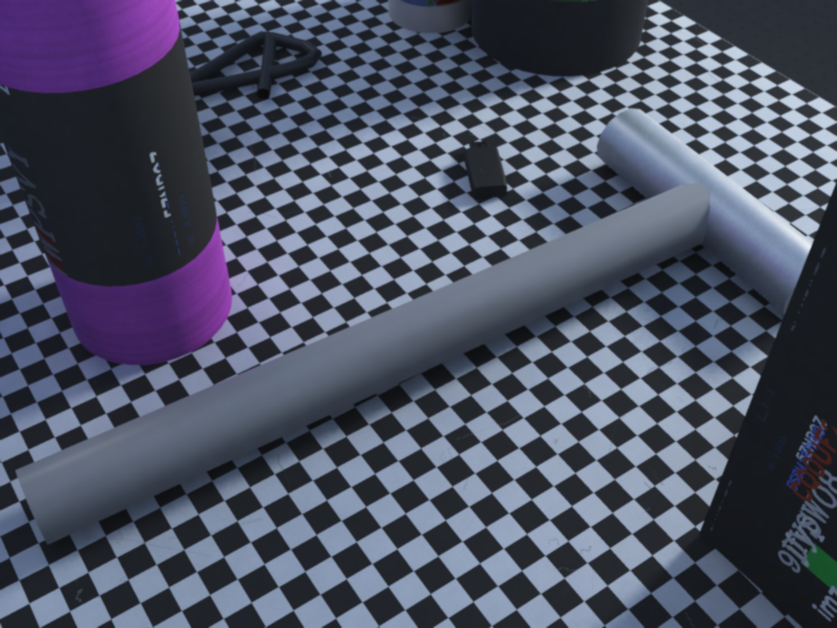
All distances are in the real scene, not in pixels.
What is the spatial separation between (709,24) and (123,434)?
174.7cm

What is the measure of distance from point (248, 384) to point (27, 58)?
11.6 centimetres

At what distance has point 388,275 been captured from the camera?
1.271 ft

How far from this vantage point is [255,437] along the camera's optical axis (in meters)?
0.32

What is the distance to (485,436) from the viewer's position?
1.095 ft

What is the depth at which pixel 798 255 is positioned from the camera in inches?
14.06

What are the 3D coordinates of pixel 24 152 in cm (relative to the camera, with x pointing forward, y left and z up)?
(29.2, 11.7, 4.8)

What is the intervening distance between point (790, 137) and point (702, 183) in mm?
91

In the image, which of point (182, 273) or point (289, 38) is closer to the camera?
point (182, 273)

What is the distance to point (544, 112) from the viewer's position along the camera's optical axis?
46.3 cm

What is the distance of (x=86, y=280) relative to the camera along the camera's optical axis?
0.33 meters

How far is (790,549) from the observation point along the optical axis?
10.78 inches

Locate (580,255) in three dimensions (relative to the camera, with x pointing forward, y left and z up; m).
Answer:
(0.360, -0.059, 0.021)

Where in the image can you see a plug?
(485, 171)

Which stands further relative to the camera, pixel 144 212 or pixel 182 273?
pixel 182 273

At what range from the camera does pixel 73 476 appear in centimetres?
29.3

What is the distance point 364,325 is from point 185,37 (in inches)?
9.81

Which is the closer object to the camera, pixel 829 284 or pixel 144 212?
pixel 829 284
